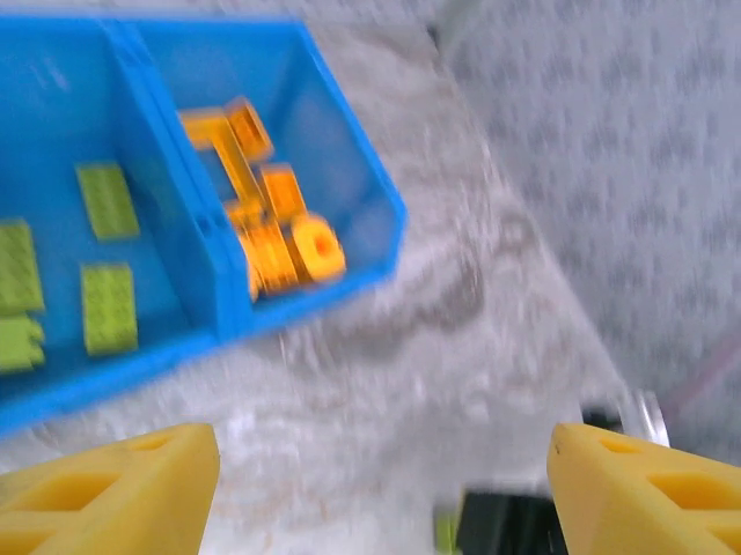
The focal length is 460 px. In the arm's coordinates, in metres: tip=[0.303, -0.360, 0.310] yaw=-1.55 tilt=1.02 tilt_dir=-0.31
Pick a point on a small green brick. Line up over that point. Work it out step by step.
Small green brick: pixel (21, 295)
Where the gripper would land: (192, 497)
Offset right in the image ≈ -0.135 m
Offset up in the image ≈ 0.117 m
Image right, in the arm's axes = (cos(yaw), sin(yaw)) = (cos(-1.55), sin(-1.55)) = (0.021, -1.000)
Image up, in the arm's axes = (-sin(yaw), cos(yaw)) = (1.000, 0.021)
Move = offset right × image right + offset up × image up = -0.135 × (0.021, -1.000) + 0.117 × (1.000, 0.021) = (0.114, 0.137) m
New position = tip + move = (0.303, -0.360) + (0.114, 0.137) = (0.417, -0.223) m
Distance to move = √(0.114² + 0.137²) = 0.178 m
Lined up already (within 0.02 m)? 0.178 ≥ 0.02, so no
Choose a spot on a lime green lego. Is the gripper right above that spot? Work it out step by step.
Lime green lego: pixel (109, 205)
Where the gripper would land: (192, 497)
Offset right in the image ≈ -0.106 m
Offset up in the image ≈ 0.208 m
Image right, in the arm's axes = (cos(yaw), sin(yaw)) = (cos(-1.55), sin(-1.55)) = (0.021, -1.000)
Image up, in the arm's axes = (-sin(yaw), cos(yaw)) = (1.000, 0.021)
Move = offset right × image right + offset up × image up = -0.106 × (0.021, -1.000) + 0.208 × (1.000, 0.021) = (0.206, 0.110) m
New position = tip + move = (0.303, -0.360) + (0.206, 0.110) = (0.509, -0.250) m
Distance to move = √(0.206² + 0.110²) = 0.234 m
Lined up (within 0.02 m)? 0.234 ≥ 0.02, so no
